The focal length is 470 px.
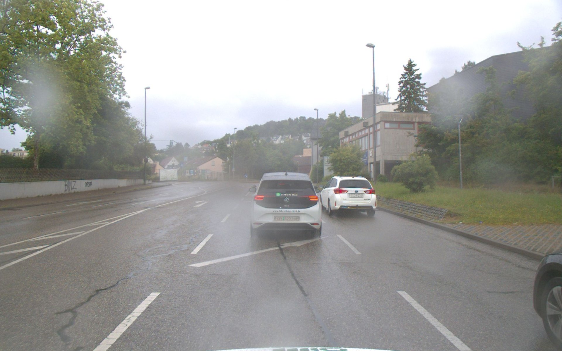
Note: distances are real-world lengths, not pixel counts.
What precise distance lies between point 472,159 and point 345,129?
30.7 metres

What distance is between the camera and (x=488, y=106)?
3558 cm

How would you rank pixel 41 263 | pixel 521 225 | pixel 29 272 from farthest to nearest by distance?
pixel 521 225
pixel 41 263
pixel 29 272

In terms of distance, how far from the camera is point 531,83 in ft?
97.3

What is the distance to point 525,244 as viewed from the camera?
32.5ft

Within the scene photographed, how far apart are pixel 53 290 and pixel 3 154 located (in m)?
33.9

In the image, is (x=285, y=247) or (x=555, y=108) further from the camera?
(x=555, y=108)

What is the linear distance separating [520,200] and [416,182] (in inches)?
243

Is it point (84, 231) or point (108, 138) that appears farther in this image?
point (108, 138)

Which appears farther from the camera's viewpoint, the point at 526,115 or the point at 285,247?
the point at 526,115

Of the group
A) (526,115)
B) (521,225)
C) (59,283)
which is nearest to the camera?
(59,283)

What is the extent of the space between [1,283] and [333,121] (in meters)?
64.0

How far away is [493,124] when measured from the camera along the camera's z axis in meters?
33.2

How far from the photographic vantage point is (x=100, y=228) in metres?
13.1

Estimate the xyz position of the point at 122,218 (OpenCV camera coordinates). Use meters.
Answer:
(-5.46, 1.48, 15.82)

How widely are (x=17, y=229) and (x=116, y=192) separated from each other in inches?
913

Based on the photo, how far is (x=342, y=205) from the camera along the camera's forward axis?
55.0 feet

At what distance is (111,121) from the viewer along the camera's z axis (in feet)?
130

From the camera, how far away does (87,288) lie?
634 centimetres

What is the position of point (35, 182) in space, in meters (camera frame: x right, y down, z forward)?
(-15.00, 0.59, 28.34)

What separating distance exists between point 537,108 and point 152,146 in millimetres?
36819

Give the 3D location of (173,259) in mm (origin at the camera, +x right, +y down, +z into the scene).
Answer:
(-2008, 1480, 8494)

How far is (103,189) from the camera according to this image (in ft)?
130
